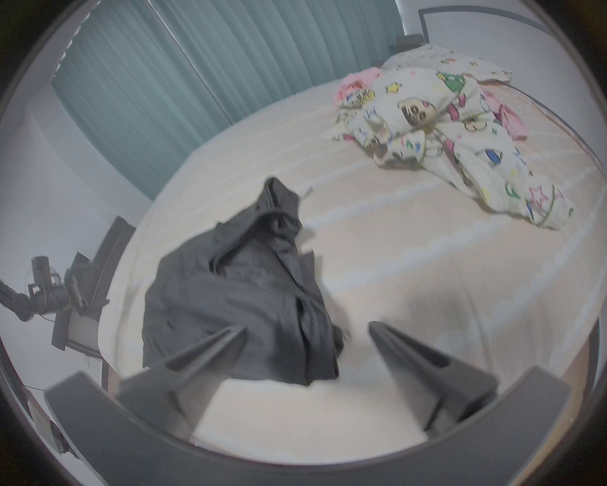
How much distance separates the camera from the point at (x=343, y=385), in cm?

9.7 cm.

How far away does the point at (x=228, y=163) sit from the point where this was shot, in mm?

441 mm.

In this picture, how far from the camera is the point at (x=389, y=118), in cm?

14.8 cm.

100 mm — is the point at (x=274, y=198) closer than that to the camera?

No.

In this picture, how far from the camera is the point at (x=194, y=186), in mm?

469 mm.

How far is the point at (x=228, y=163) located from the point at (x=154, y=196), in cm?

223.3 cm.

